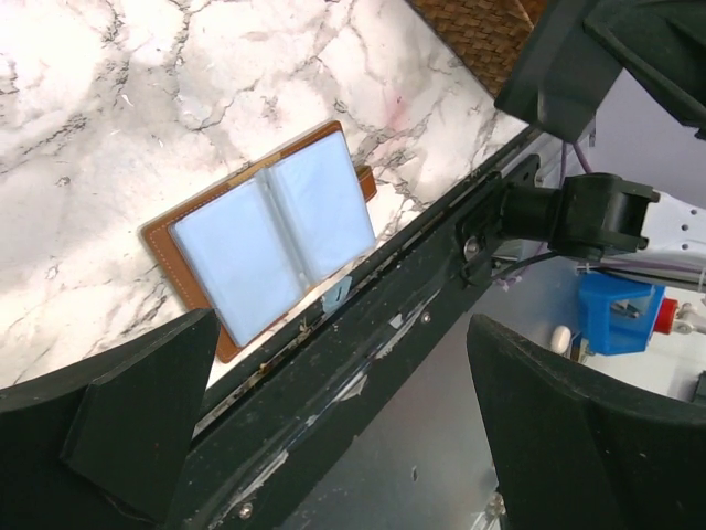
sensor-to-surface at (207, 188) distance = 26 cm.
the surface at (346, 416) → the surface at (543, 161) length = 44 cm.
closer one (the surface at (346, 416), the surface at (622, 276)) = The surface at (346, 416).
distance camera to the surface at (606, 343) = 81 cm.
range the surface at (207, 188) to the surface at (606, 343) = 82 cm.
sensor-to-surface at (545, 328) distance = 73 cm.
